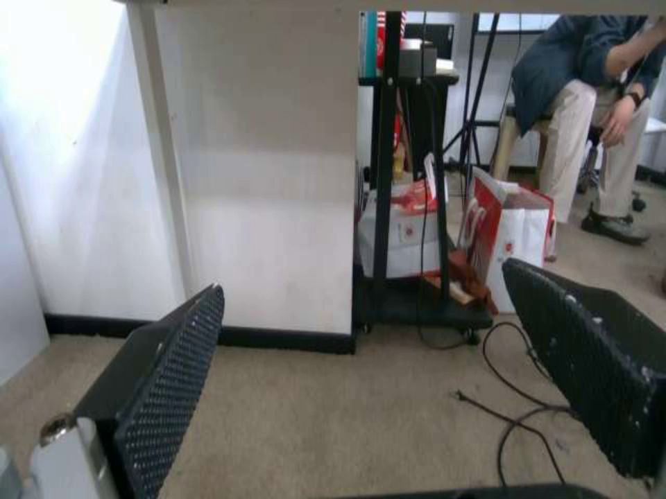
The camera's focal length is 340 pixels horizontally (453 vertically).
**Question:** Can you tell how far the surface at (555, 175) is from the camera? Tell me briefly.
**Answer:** Close to 149.2 centimeters.

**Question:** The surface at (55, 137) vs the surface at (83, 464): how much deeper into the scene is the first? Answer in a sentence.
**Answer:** It's 76.5 centimeters farther away.

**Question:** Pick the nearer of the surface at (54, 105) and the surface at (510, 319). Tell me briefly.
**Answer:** The surface at (54, 105), by the look of it.

